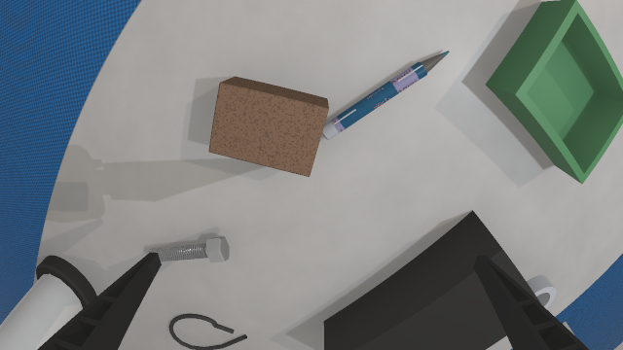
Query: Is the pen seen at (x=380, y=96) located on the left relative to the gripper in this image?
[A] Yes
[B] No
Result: [B] No
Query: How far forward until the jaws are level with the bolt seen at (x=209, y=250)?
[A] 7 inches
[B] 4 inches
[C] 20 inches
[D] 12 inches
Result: [B] 4 inches
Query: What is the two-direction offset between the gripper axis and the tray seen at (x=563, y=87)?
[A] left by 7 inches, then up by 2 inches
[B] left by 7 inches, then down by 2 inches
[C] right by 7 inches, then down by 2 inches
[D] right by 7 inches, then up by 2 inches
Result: [D] right by 7 inches, then up by 2 inches
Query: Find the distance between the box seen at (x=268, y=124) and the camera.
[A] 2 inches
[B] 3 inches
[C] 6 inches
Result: [C] 6 inches
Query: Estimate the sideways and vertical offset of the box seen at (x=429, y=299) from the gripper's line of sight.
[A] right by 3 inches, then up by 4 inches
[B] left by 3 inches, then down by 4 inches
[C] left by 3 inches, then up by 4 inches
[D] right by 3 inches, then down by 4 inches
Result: [D] right by 3 inches, then down by 4 inches
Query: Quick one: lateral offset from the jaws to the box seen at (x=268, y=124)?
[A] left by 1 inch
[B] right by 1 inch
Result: [A] left by 1 inch
